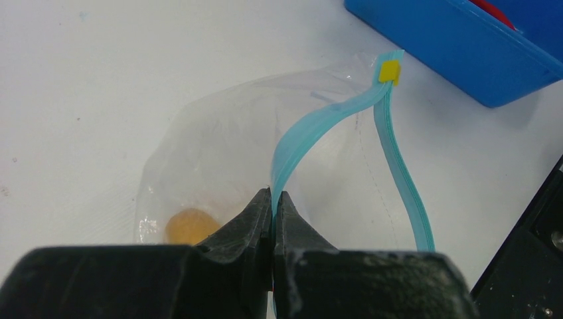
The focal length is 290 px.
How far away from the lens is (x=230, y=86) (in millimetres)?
404

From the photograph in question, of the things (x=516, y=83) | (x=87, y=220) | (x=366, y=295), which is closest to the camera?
(x=366, y=295)

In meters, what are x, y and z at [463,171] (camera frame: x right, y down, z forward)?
(0.264, 0.012, 0.425)

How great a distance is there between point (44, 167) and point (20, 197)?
0.036m

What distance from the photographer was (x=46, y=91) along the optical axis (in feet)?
1.148

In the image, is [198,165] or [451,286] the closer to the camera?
[451,286]

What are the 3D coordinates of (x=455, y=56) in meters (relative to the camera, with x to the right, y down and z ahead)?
(0.268, -0.168, 0.450)

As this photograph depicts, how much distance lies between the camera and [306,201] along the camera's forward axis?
0.359m

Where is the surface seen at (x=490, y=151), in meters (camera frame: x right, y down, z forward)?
(0.325, -0.017, 0.450)

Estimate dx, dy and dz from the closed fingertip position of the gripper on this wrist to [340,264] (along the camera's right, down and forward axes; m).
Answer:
(0.011, -0.005, -0.117)

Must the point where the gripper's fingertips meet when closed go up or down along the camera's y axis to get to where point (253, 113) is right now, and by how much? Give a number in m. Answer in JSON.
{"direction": "up", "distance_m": 0.083}

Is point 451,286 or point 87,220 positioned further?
point 87,220

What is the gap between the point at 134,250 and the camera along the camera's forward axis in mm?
34

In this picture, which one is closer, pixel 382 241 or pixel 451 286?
pixel 451 286

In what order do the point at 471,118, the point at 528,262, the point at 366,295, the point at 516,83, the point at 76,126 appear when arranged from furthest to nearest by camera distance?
the point at 471,118, the point at 516,83, the point at 528,262, the point at 76,126, the point at 366,295

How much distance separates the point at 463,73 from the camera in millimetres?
464

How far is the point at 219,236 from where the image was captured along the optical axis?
0.086 metres

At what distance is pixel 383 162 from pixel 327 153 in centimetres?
8.2

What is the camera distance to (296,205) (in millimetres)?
354

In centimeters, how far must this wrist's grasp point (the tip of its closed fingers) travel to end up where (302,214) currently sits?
20.9

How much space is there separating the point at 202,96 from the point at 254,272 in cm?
35.3

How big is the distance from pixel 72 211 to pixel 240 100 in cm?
23.4

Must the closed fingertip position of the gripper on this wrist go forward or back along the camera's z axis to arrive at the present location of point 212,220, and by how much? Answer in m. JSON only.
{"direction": "forward", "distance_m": 0.176}

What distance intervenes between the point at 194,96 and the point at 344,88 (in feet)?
0.728

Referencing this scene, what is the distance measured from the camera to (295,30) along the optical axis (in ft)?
1.551

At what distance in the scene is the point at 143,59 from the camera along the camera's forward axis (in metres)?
0.394

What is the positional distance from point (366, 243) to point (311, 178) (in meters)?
0.104
